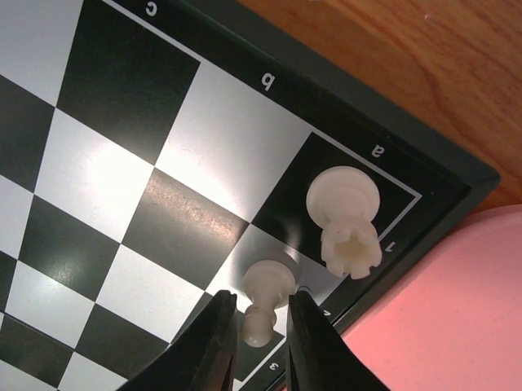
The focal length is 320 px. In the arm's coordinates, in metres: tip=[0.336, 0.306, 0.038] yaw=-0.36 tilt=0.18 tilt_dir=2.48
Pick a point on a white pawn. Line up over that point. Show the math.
White pawn: pixel (269, 281)
Spot straight below the gripper: (264, 308)
Offset right in the picture ≈ 0.001 m
Offset up in the picture ≈ 0.009 m
Picture right, in the arm's axes = (cos(yaw), sin(yaw)) = (cos(-0.36), sin(-0.36)) = (0.936, -0.352)
Picture up, in the arm's axes = (-sin(yaw), cos(yaw)) = (0.352, 0.936)
Move = offset right × picture right + offset up × picture up = 0.001 × (0.936, -0.352) + 0.009 × (0.352, 0.936) = (0.004, 0.008) m
Target = tip + move = (0.336, 0.306) + (0.004, 0.008) = (0.340, 0.314) m
Length of the move = √(0.004² + 0.008²) = 0.009 m
Lined up to begin with (within 0.02 m)? 0.009 < 0.02, so yes
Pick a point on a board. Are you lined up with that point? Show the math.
Board: pixel (171, 128)
Spot straight below the gripper: (264, 308)
Offset right in the picture ≈ -0.026 m
Offset up in the picture ≈ 0.052 m
Picture right, in the arm's axes = (cos(yaw), sin(yaw)) = (cos(-0.36), sin(-0.36)) = (0.936, -0.352)
Picture up, in the arm's axes = (-sin(yaw), cos(yaw)) = (0.352, 0.936)
Move = offset right × picture right + offset up × picture up = -0.026 × (0.936, -0.352) + 0.052 × (0.352, 0.936) = (-0.006, 0.058) m
Target = tip + move = (0.336, 0.306) + (-0.006, 0.058) = (0.330, 0.364) m
Length of the move = √((-0.006)² + 0.058²) = 0.058 m
Lined up (within 0.02 m)? 0.058 ≥ 0.02, so no
